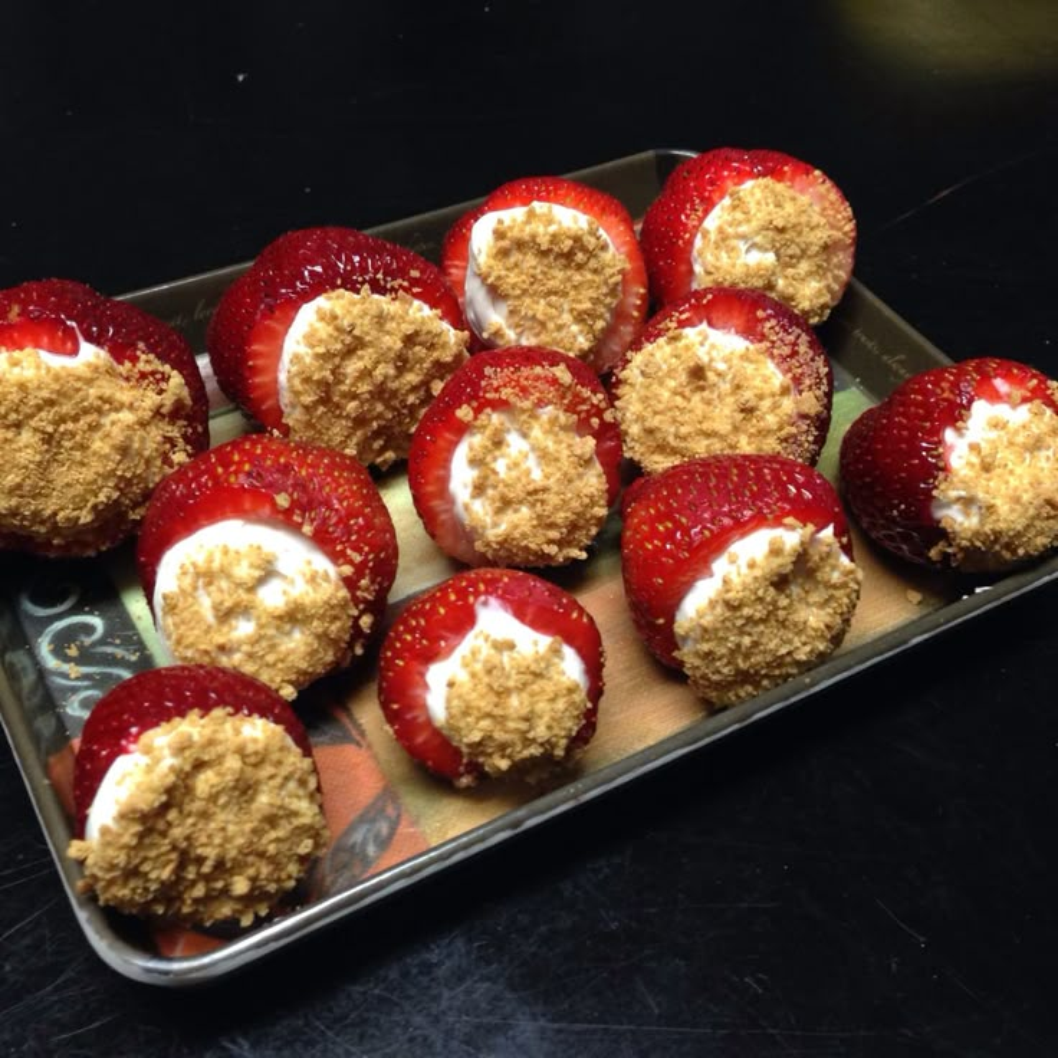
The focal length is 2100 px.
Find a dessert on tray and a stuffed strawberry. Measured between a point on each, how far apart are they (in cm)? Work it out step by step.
Dessert on tray: at (196, 798), depth ≈ 31.5 cm
Stuffed strawberry: at (269, 561), depth ≈ 34.4 cm
Difference across the image ≈ 3.6 cm
Depth difference = 34.4 - 31.5 = 2.9 cm
Straight-line distance = √(difference across the image² + depth difference²) = √(3.6² + 2.9²) = 4.6 cm
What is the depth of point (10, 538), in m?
0.371
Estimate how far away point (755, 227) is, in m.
0.411
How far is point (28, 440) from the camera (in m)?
0.360
